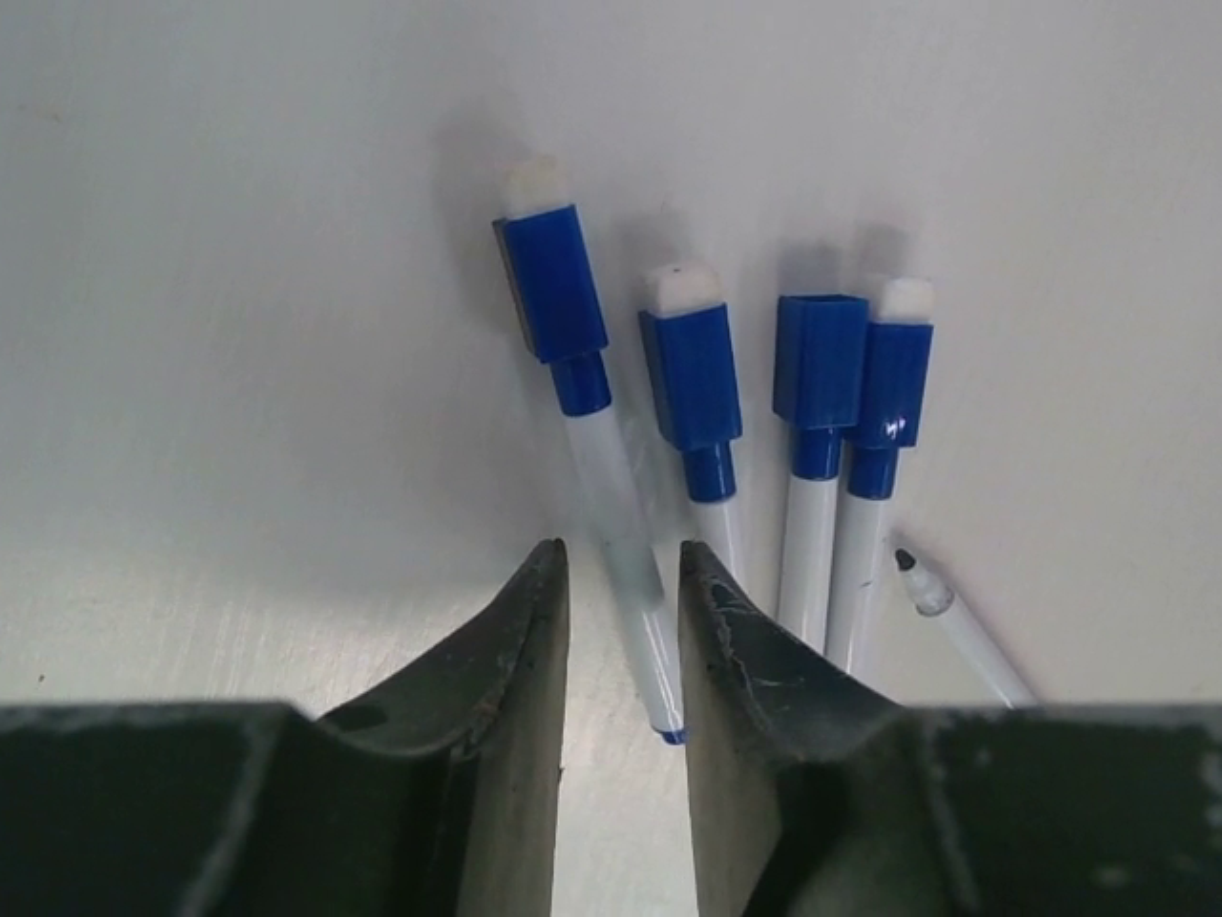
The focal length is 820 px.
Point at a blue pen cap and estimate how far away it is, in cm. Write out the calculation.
Pixel: (821, 323)
Endpoints: (812, 478), (823, 295)
Span in the image = sqrt((823 - 812)^2 + (478 - 295)^2) = 183 px
True span: about 3.4 cm
Depth = focal length * true span / span in the image = 820 * 3.4 / 183 = 15.2 cm
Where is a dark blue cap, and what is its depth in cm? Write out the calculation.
Pixel: (541, 239)
Endpoints: (534, 217), (583, 414)
Span in the image = sqrt((583 - 534)^2 + (414 - 217)^2) = 203 px
True span: about 3.3 cm
Depth = focal length * true span / span in the image = 820 * 3.3 / 203 = 13.3 cm
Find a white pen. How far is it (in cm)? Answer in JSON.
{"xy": [940, 606], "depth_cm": 17.4}
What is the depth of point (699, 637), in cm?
9.8
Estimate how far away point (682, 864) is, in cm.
17.9
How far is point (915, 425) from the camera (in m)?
0.154
